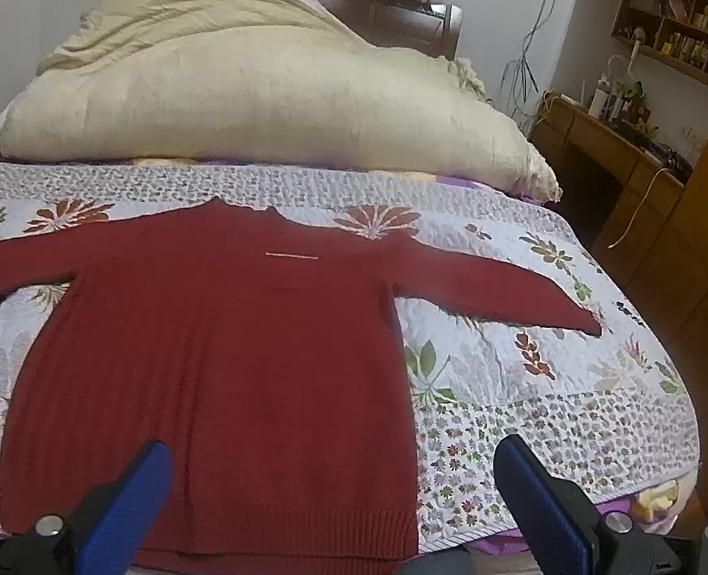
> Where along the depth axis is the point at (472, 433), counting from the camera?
Looks like 17.1 inches.
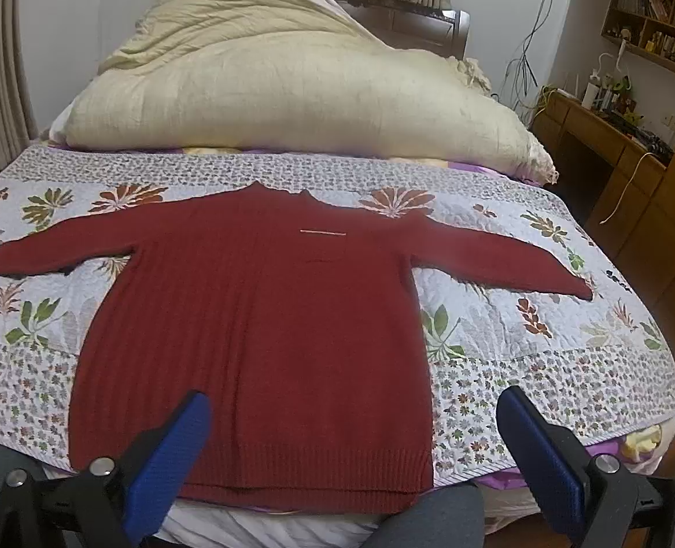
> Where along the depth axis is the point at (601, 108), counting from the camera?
Looks like 69.1 inches.
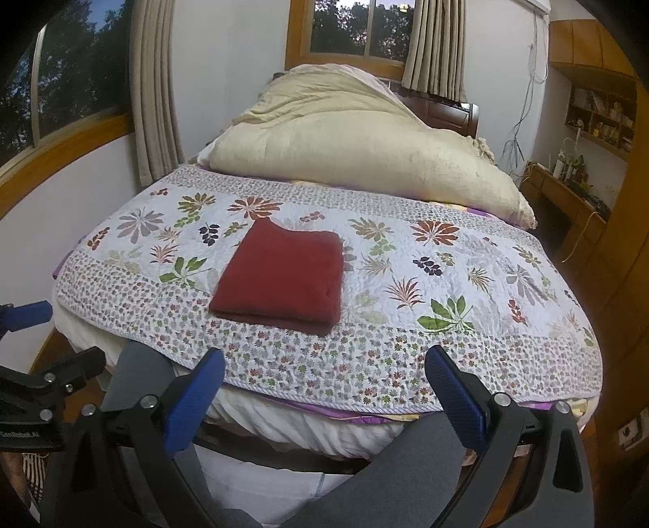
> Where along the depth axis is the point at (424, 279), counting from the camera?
Looks like 22.3 inches.
